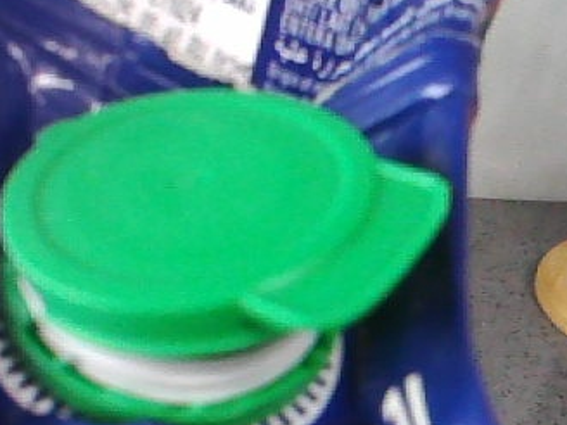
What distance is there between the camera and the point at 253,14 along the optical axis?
0.296 feet

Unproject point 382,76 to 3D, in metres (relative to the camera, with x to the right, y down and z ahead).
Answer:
(0.010, -0.013, 0.086)

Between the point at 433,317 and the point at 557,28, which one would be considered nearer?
the point at 433,317

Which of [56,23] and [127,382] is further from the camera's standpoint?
[56,23]

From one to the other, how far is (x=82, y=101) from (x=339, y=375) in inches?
1.45

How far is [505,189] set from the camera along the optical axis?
0.535m

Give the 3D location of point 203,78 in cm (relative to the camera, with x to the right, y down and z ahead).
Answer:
(-0.8, -1.4, 8.9)

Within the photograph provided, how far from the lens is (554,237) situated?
50.7 cm

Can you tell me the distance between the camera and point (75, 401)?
0.064m

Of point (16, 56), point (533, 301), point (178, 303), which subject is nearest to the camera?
point (178, 303)

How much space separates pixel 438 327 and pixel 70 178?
0.033 metres

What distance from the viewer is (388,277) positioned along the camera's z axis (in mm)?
63

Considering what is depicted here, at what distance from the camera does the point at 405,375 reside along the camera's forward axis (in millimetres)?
69

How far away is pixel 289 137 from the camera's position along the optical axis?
7.4cm

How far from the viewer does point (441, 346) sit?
68 mm

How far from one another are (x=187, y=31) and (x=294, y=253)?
0.035m

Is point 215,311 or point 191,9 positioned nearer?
point 215,311

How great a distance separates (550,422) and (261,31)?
312mm

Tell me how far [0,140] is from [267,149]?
0.082 feet

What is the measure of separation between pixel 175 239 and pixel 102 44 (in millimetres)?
30

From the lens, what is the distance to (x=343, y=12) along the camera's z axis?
0.300ft

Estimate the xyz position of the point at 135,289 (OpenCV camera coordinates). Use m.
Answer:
(-0.011, 0.006, 0.061)

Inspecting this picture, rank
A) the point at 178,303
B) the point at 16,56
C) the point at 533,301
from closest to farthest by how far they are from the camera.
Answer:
the point at 178,303, the point at 16,56, the point at 533,301
